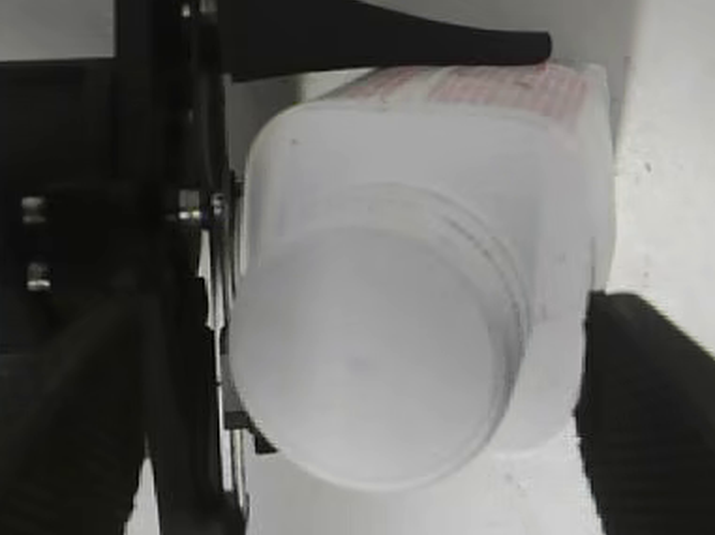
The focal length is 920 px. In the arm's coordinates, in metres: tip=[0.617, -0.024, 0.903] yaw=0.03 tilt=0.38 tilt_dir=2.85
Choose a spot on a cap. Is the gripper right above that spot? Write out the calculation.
Cap: at (370, 357)
Going straight down, the gripper lands at: (363, 364)
Error right in the picture ≈ 0.003 m
Error up in the picture ≈ 0.007 m
Picture right, in the arm's axes = (cos(yaw), sin(yaw)) = (cos(0.03), sin(0.03)) = (1.000, 0.030)
Picture up, in the arm's axes = (-sin(yaw), cos(yaw)) = (-0.030, 1.000)
Move = error right · picture right + error up · picture up = 0.003 · (1.000, 0.030) + 0.007 · (-0.030, 1.000) = (0.003, 0.007) m
Goal = tip + move = (0.617, -0.024) + (0.003, 0.007) = (0.620, -0.017) m
Distance to move = √(0.003² + 0.007²) = 0.008 m
Lined up (within 0.02 m)? 0.008 < 0.02, so yes
